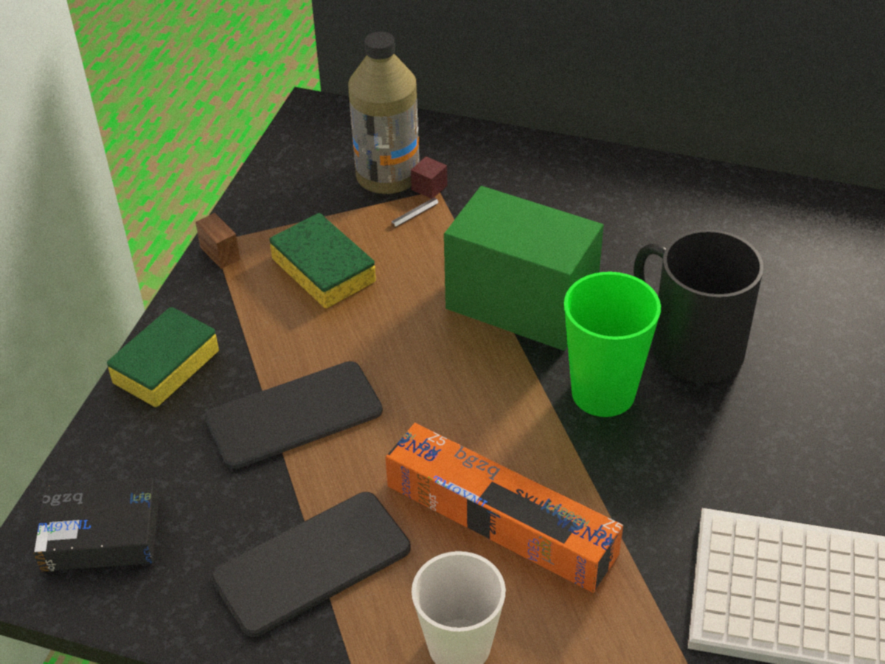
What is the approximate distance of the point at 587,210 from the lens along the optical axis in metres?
1.40

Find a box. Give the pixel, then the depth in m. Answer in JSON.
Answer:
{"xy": [518, 263], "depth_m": 1.209}

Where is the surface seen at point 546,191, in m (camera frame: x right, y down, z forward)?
(0.112, -0.151, 1.424)

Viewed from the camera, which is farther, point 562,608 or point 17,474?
point 17,474

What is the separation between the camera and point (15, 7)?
1.50 meters

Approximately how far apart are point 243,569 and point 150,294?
141.4 cm

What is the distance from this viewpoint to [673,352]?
1.22 metres

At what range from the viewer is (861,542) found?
42.53 inches

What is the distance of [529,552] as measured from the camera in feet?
3.56

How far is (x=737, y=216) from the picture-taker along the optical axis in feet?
4.56

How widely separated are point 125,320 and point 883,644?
4.050 feet

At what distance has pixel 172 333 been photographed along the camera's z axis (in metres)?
1.24

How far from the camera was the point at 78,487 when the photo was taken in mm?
1122

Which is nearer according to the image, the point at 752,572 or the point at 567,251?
the point at 752,572

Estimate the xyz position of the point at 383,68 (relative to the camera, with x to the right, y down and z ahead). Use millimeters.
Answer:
(-60, -265, 1335)

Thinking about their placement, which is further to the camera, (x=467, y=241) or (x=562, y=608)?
(x=467, y=241)

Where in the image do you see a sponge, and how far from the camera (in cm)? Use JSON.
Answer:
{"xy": [322, 260], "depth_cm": 131.2}

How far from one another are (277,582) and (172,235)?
5.111 feet

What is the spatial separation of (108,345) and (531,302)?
0.86 m
